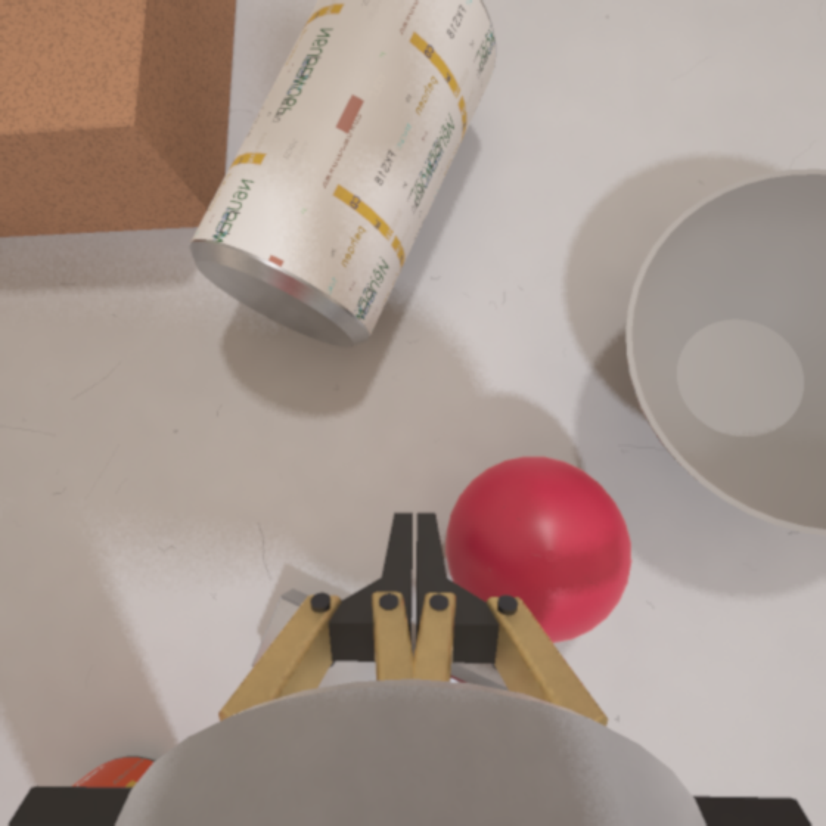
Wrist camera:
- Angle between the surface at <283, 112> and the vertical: 71 degrees
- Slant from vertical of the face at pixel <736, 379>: 90 degrees
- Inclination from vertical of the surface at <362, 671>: 90 degrees
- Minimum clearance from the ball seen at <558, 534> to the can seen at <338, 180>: 0.061 m
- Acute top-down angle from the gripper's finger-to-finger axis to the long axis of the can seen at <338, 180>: 67 degrees
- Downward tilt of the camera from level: 79 degrees
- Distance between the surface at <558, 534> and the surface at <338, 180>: 0.119 m
